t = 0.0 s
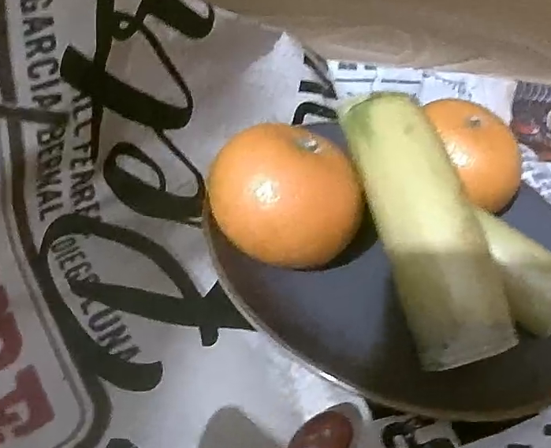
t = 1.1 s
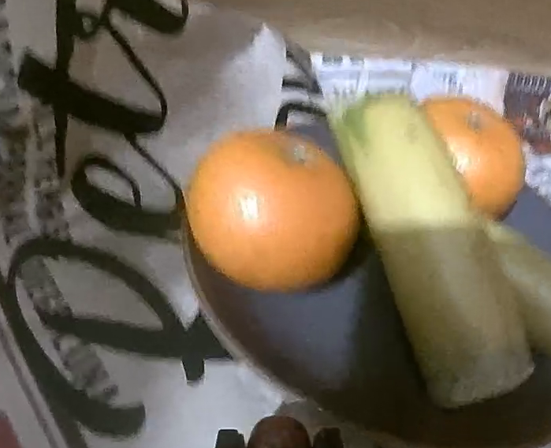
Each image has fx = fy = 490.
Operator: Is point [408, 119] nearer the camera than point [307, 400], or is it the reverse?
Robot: point [307, 400]
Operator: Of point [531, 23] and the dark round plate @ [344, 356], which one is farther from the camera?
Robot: point [531, 23]
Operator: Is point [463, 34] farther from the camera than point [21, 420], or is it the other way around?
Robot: point [463, 34]
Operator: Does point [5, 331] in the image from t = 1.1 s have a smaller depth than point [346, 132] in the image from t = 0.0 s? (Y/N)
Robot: Y.
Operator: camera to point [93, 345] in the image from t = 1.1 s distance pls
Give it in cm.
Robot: 16.2
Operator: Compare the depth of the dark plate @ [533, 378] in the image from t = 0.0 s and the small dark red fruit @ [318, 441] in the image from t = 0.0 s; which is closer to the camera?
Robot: small dark red fruit
